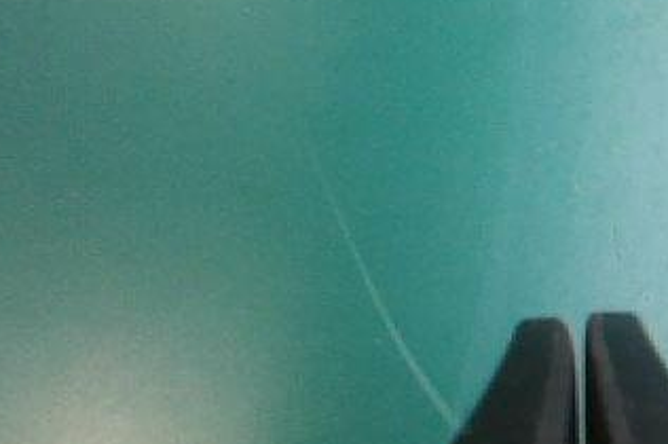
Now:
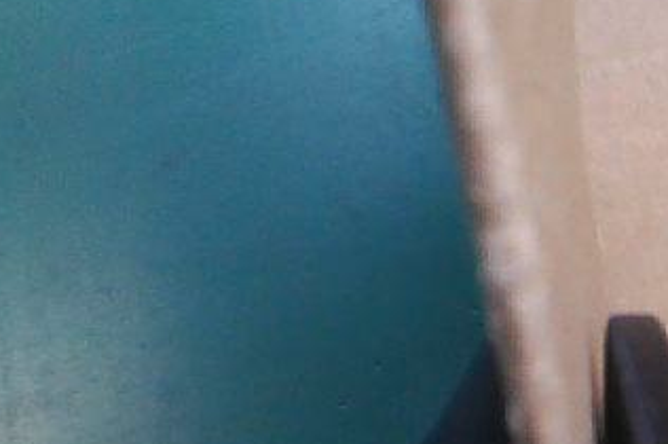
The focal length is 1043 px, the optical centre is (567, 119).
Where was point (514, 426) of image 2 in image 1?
on the gripper
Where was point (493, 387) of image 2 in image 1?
on the gripper
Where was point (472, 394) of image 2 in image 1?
on the gripper
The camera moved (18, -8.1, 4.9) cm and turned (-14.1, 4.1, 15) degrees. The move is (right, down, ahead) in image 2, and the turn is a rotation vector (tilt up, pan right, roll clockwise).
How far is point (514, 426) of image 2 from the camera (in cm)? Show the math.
Match in image 1: it moves with the camera, so can't triangulate
Depth by eye ≈ 9.1 cm
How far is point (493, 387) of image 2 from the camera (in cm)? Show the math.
Match in image 1: it moves with the camera, so can't triangulate
Depth by eye ≈ 9.9 cm
